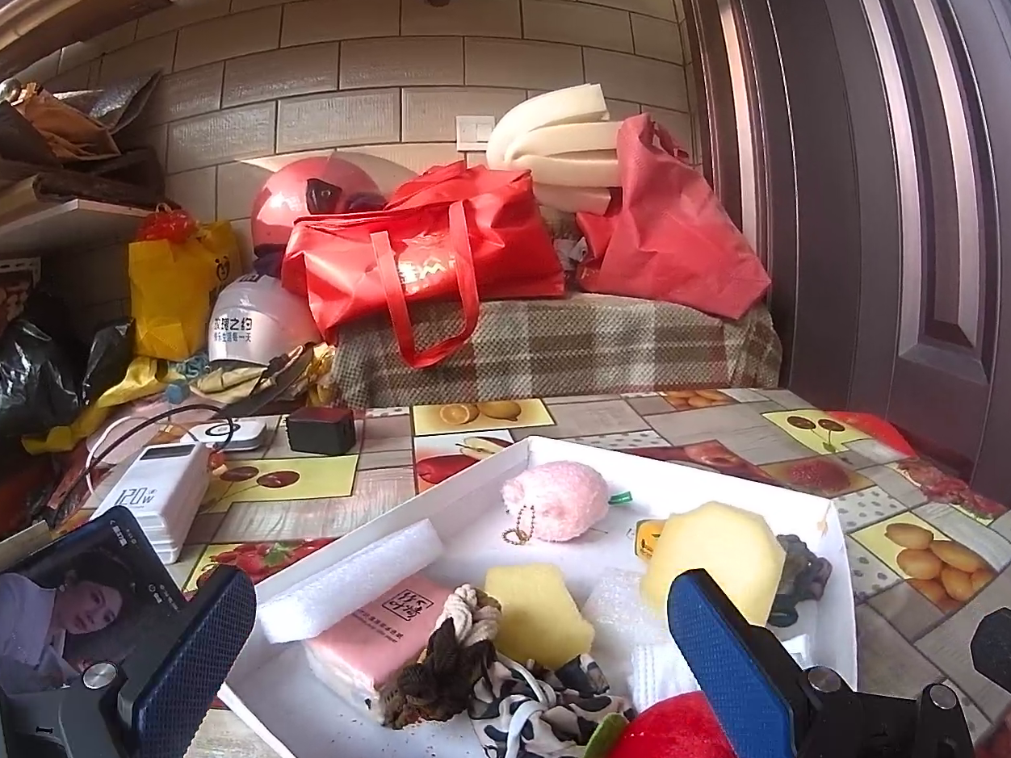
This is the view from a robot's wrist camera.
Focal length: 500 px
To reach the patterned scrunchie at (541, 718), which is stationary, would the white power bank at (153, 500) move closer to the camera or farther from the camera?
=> Closer
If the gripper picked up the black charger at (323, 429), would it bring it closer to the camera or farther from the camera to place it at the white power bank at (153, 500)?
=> Closer
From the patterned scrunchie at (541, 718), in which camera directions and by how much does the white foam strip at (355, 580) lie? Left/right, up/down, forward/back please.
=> Left by 7.1 cm; up by 3.2 cm; forward by 5.6 cm
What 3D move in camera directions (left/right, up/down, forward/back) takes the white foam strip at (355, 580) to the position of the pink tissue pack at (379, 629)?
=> Right by 0.9 cm; down by 2.2 cm; forward by 0.1 cm
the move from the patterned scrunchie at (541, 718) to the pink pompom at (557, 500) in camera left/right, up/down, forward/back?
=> Right by 3.3 cm; up by 5.4 cm; forward by 15.7 cm
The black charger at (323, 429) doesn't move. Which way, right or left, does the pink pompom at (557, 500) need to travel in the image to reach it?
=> Left
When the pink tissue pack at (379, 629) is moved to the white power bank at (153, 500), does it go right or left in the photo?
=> Left
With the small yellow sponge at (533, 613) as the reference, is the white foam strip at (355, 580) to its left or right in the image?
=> Left
